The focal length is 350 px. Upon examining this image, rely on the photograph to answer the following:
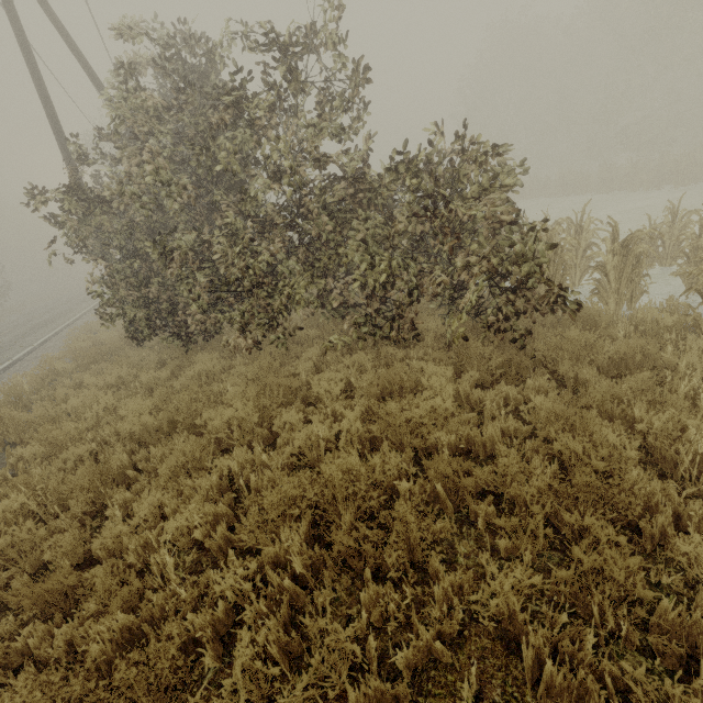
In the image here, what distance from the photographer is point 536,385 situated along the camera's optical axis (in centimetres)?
466

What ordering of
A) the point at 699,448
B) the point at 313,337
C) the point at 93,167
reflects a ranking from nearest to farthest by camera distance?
the point at 699,448, the point at 313,337, the point at 93,167

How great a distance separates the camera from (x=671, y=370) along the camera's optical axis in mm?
4734

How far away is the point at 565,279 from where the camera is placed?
6.78 metres

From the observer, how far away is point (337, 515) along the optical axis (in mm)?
3391

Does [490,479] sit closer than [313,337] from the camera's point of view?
Yes

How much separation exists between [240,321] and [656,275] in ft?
33.5

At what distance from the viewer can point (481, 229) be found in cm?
558

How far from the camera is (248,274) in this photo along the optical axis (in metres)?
5.82

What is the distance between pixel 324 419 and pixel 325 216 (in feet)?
10.5

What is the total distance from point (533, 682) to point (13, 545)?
217 inches

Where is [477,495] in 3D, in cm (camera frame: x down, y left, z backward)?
(146, -127, -356)

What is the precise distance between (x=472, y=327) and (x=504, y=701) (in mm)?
5465

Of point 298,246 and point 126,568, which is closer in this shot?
point 126,568

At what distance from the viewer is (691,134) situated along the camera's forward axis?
2822cm

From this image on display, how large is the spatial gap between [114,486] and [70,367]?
6961mm

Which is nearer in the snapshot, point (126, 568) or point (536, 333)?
point (126, 568)

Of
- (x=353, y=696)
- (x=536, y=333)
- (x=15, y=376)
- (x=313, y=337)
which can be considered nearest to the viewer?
(x=353, y=696)

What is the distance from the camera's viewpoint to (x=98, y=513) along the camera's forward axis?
15.0 ft

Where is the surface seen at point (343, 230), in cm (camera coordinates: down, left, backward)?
(-233, 16, -674)

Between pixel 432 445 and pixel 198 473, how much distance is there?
10.2ft

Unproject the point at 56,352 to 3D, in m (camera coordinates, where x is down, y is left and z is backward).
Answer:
(0.02, 11.24, -13.40)
